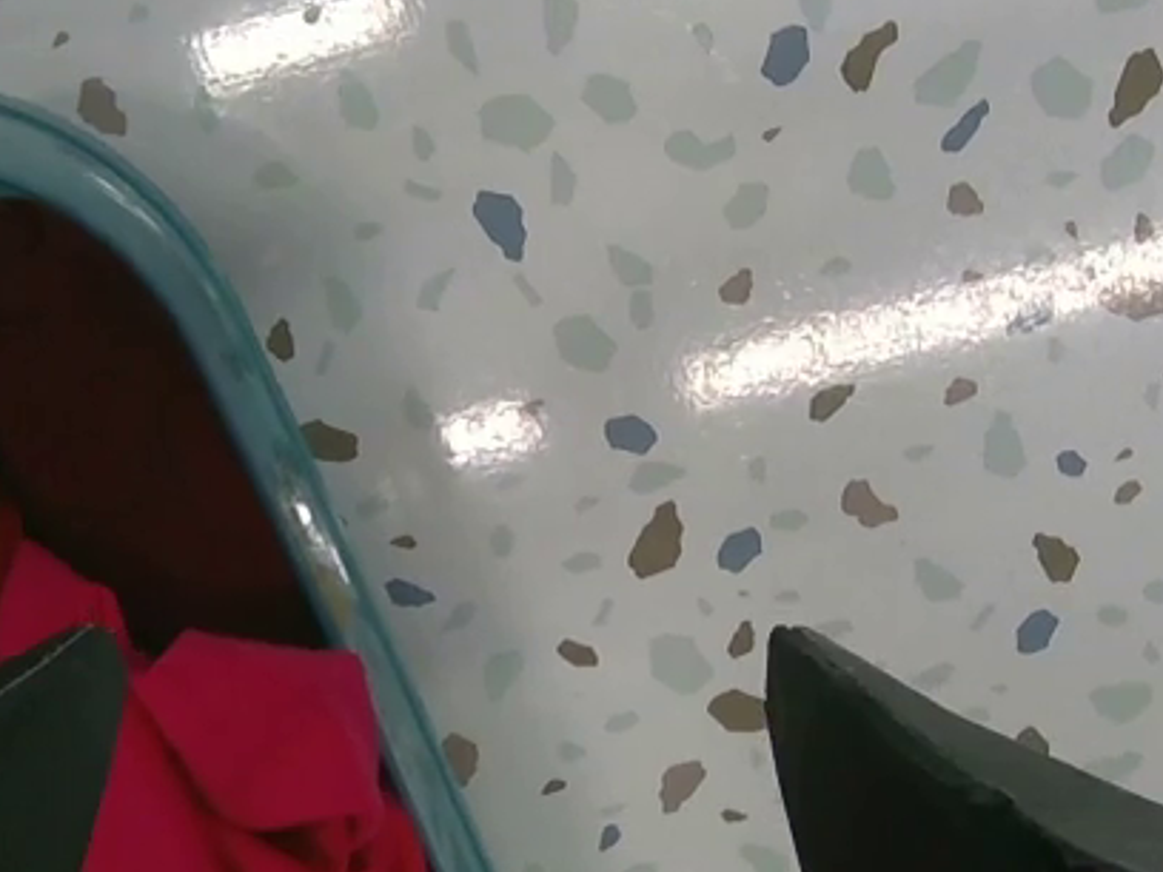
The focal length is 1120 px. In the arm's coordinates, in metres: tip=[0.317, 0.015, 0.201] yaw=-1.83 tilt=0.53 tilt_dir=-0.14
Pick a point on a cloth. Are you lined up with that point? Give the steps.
Cloth: at (257, 862)
Where the gripper would land: (506, 346)
Gap right in the image ≈ -0.046 m
Gap up in the image ≈ -0.087 m
Image right, in the arm's axes = (cos(yaw), sin(yaw)) = (cos(-1.83), sin(-1.83)) = (-0.256, -0.967)
Image up, in the arm's axes = (-sin(yaw), cos(yaw)) = (0.967, -0.256)
Move = gap right * image right + gap up * image up = -0.046 * (-0.256, -0.967) + (-0.087) * (0.967, -0.256) = (-0.072, 0.067) m
Target = tip + move = (0.317, 0.015) + (-0.072, 0.067) = (0.245, 0.082) m
Distance to move = sqrt((-0.072)^2 + 0.067^2) = 0.098 m
Lined up (within 0.02 m)? 0.098 >= 0.02, so no
